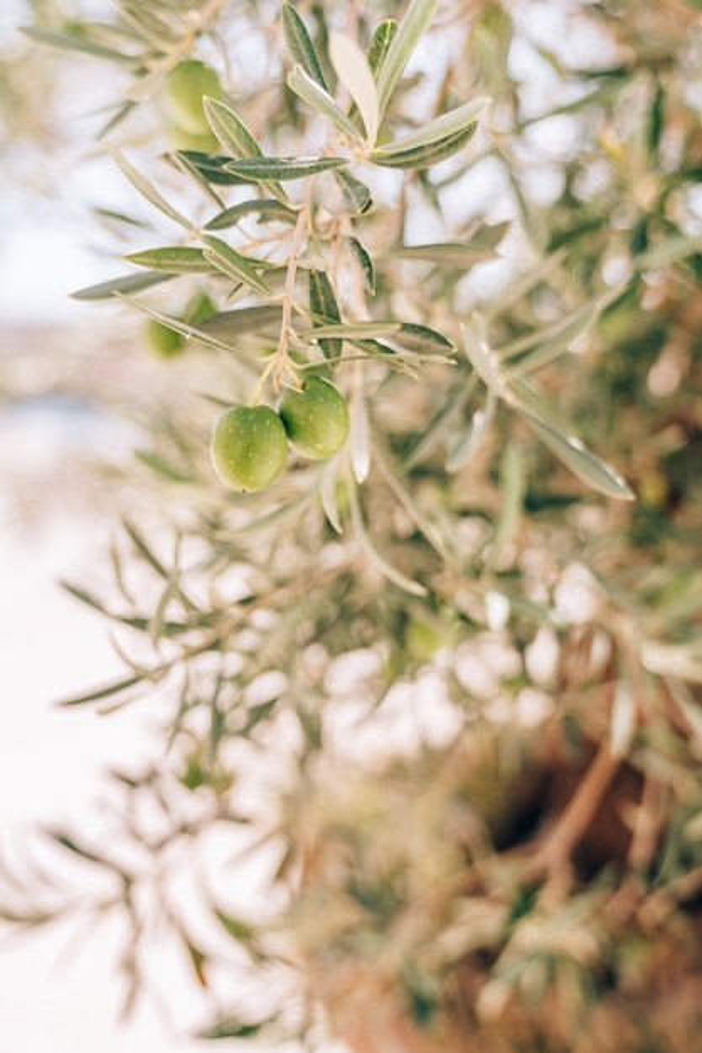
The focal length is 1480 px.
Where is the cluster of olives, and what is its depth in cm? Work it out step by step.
Pixel: (276, 431)
Opposite edges: (214, 465), (345, 402)
Apparent size = sqrt((345 - 214)**2 + (465 - 402)**2) = 145 px
Actual size ~ 3.7 cm
Distance = focal length * actual size / apparent size = 1480 * 3.7 / 145 = 37.8 cm
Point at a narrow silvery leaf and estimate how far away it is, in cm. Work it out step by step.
Pixel: (180, 327)
Opposite edges: (115, 295), (246, 357)
Apparent size = sqrt((246 - 115)**2 + (357 - 295)**2) = 145 px
Actual size ~ 3.4 cm
Distance = focal length * actual size / apparent size = 1480 * 3.4 / 145 = 34.7 cm
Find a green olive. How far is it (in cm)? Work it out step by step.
Pixel: (248, 446)
Opposite edges: (244, 490), (255, 406)
Apparent size = sqrt((255 - 244)**2 + (490 - 406)**2) = 85 px
Actual size ~ 2.2 cm
Distance = focal length * actual size / apparent size = 1480 * 2.2 / 85 = 38.3 cm
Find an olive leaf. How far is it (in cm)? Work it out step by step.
Pixel: (568, 444)
Opposite edges: (509, 391), (632, 500)
Apparent size = sqrt((632 - 509)**2 + (500 - 391)**2) = 164 px
Actual size ~ 4.9 cm
Distance = focal length * actual size / apparent size = 1480 * 4.9 / 164 = 44.2 cm
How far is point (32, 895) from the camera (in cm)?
63.4
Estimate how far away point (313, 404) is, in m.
0.38
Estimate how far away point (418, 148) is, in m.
0.36
